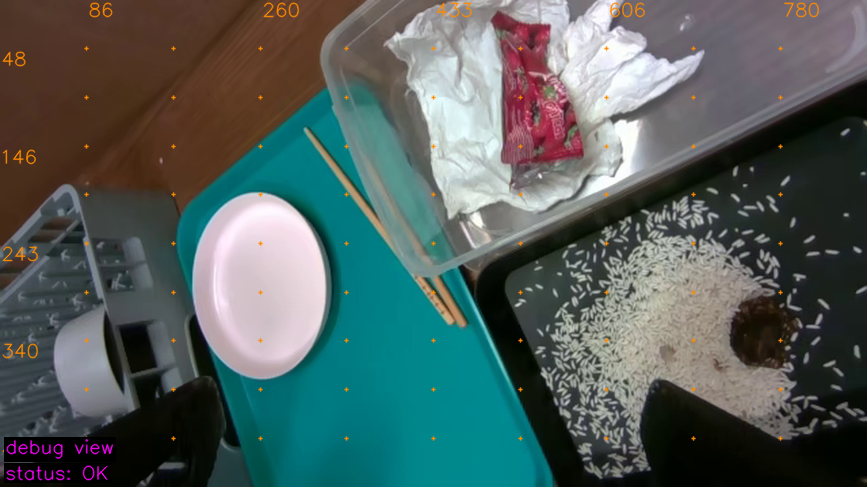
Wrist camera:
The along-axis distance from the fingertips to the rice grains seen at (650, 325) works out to 0.178 metres.
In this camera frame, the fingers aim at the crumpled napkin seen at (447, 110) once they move up.
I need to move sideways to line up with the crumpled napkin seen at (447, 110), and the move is 0.012 metres right.
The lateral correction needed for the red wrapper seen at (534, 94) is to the right.
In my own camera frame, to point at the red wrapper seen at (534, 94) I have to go up.
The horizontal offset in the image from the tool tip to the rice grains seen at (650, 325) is 0.150 metres right.
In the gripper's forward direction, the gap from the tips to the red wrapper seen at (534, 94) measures 0.239 metres.
